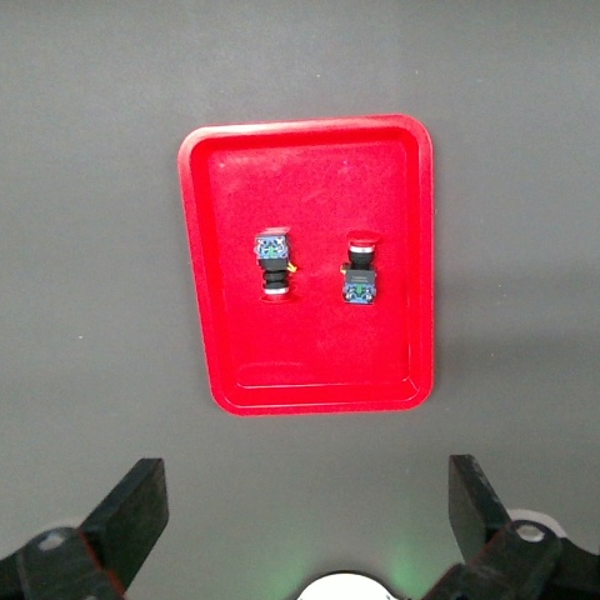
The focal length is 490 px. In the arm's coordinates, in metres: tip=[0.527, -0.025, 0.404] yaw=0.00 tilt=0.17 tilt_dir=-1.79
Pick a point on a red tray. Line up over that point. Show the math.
Red tray: pixel (311, 363)
Spot straight below the gripper: (343, 272)
Offset right in the picture ≈ -0.042 m
Offset up in the picture ≈ -0.118 m
Picture right, in the arm's axes = (cos(yaw), sin(yaw)) = (cos(0.00), sin(0.00)) = (1.000, 0.000)
Picture up, in the arm's axes = (-sin(yaw), cos(yaw)) = (0.000, 1.000)
Move = offset right × picture right + offset up × picture up = -0.042 × (1.000, 0.000) + (-0.118) × (0.000, 1.000) = (-0.042, -0.118) m
New position = tip + move = (0.527, -0.025) + (-0.042, -0.118) = (0.485, -0.143) m
Length of the move = √((-0.042)² + (-0.118)²) = 0.125 m
Lined up already (within 0.02 m)? 0.125 ≥ 0.02, so no
